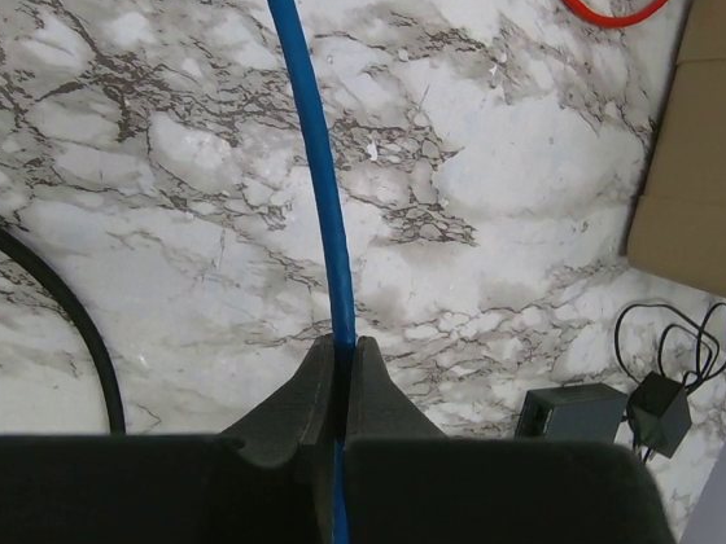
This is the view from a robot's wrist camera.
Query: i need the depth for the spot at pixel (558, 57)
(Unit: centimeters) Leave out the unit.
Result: 29.6
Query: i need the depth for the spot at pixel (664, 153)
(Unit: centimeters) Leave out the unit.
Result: 35.1
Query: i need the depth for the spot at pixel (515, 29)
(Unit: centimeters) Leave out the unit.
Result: 27.3
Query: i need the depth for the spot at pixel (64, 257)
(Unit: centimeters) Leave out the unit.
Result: 19.0
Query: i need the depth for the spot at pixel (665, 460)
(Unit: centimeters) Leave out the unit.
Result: 54.6
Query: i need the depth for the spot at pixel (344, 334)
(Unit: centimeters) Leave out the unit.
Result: 13.3
